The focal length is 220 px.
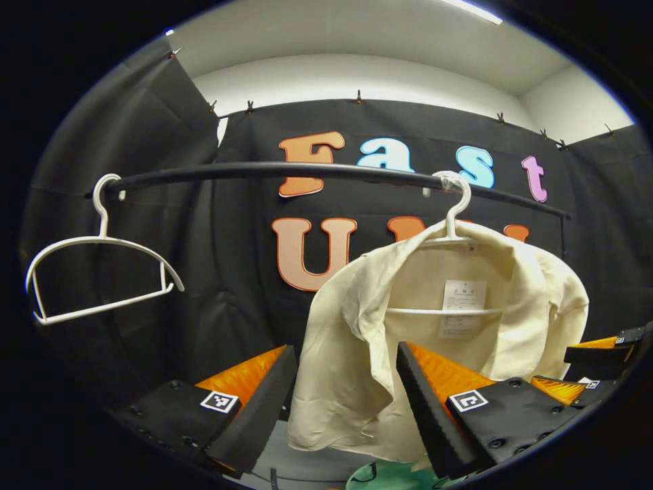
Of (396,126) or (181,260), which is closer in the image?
(181,260)

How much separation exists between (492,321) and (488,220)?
2.371 feet

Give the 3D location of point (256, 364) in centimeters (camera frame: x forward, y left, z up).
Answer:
(10.8, 4.5, -8.1)

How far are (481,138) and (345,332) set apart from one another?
3.708 feet

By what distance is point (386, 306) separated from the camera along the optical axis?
0.778ft

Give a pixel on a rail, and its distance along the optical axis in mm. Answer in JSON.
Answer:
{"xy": [332, 170], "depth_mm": 206}

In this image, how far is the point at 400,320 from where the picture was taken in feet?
0.826

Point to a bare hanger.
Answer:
(96, 272)

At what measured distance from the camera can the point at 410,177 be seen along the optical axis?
217 mm

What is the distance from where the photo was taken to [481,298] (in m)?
0.208

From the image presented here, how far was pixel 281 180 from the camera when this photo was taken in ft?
2.784

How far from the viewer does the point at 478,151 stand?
73.4 centimetres

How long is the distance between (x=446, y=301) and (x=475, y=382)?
180 mm

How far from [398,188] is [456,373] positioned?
2.631 ft

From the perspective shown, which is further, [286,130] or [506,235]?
[286,130]

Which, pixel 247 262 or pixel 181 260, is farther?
pixel 247 262

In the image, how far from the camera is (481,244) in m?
0.204

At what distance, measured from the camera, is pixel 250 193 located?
0.890 meters

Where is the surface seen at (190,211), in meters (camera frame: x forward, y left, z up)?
(0.718, 0.533, 0.148)
